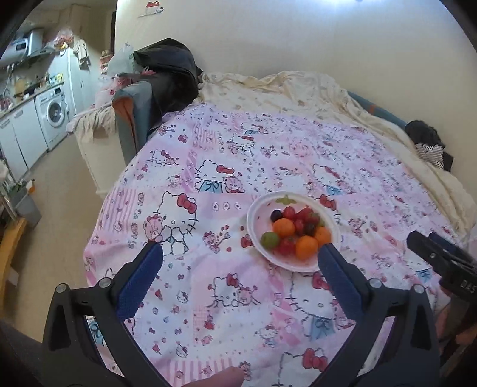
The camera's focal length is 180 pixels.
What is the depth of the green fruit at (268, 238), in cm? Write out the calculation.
Physical size ≈ 3.2 cm
Edges: (263, 233), (276, 246)
Apparent size = √((276 − 263)² + (246 − 233)²) = 18 px
Depth = focal length × physical size / apparent size = 180 × 3.2 / 18 = 32.0 cm
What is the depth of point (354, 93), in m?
1.181
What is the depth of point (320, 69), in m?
1.357
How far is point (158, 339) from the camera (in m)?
0.161
